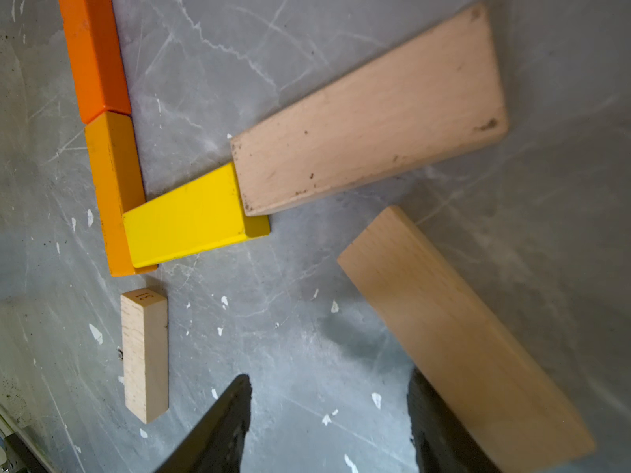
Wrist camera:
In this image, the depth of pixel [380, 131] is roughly 80 millimeters.
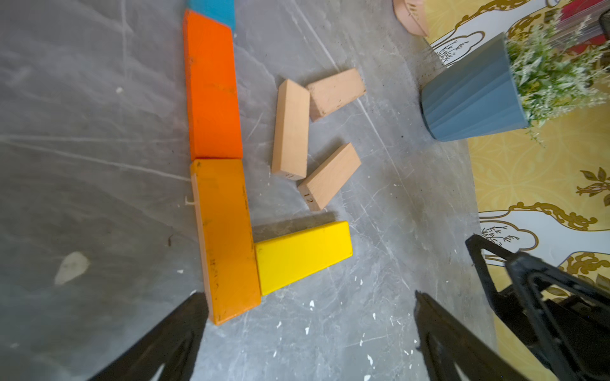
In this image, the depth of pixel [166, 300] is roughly 114 millimeters.
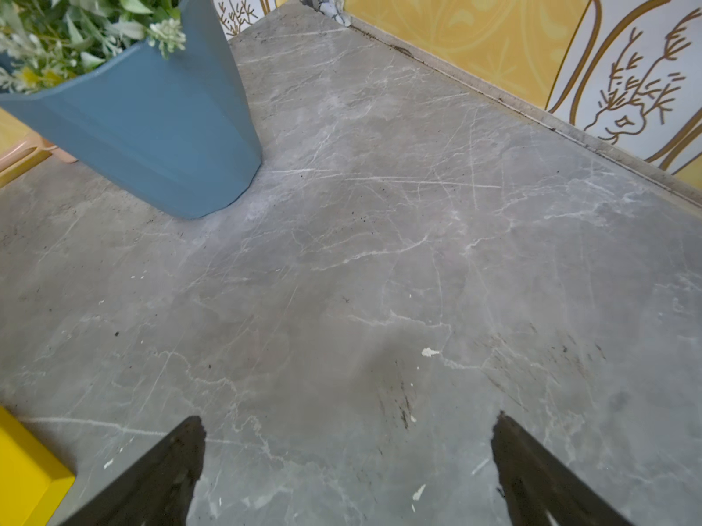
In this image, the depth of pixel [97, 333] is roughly 226 millimeters.
